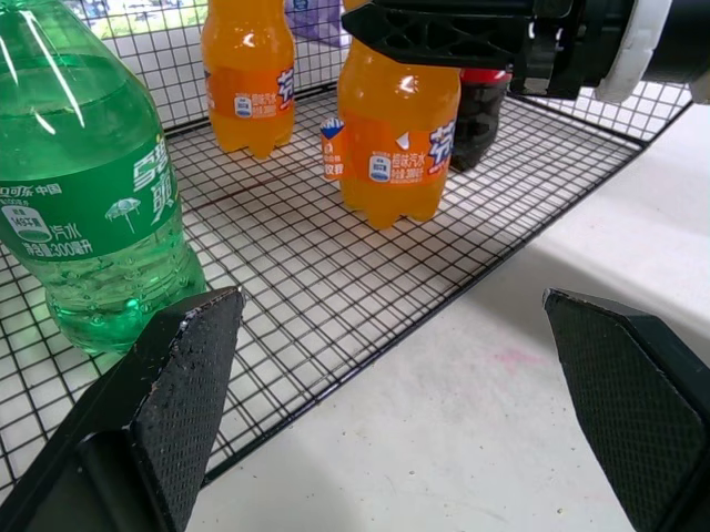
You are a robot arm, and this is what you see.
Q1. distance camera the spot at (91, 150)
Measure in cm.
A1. 12.9 cm

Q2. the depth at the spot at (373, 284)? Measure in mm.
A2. 236 mm

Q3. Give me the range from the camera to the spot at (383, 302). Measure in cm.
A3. 22.7 cm

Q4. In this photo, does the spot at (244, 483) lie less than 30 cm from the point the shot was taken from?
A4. yes

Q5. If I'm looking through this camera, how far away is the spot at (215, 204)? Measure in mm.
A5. 285 mm

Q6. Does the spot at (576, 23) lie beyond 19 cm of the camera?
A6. no

